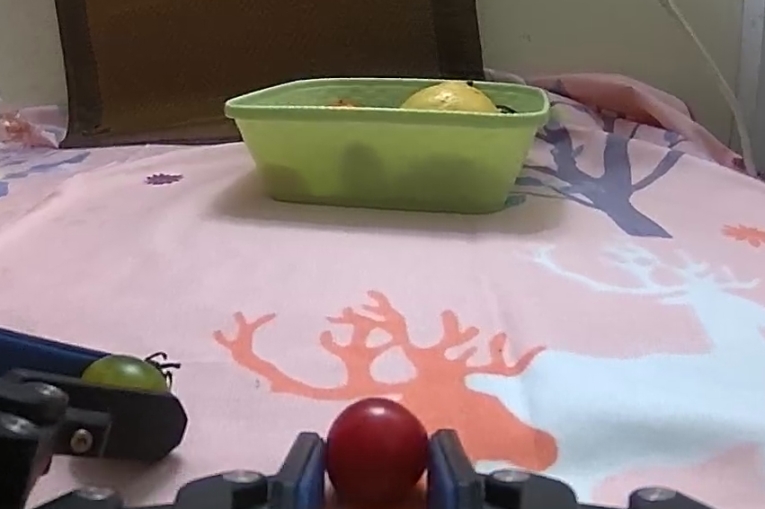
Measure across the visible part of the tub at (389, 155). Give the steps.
Physical span ≈ 14.8 cm
Edges: (241, 139), (529, 149)
Span in pixels = √((529 - 241)² + (149 - 139)²) = 288 px
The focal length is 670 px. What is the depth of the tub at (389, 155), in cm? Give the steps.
Distance = focal length × physical span / span in pixels = 670 × 14.8 / 288 = 34.4 cm
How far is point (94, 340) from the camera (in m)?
0.22
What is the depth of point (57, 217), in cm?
34.0
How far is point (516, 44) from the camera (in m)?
0.55
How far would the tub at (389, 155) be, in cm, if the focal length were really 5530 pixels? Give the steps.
Distance = focal length × physical span / span in pixels = 5530 × 14.8 / 288 = 284.2 cm
